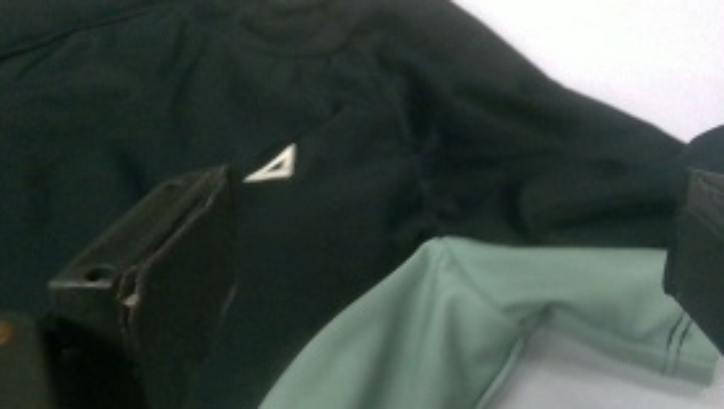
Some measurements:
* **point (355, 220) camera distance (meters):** 0.223
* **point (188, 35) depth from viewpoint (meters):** 0.294
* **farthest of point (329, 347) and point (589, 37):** point (589, 37)
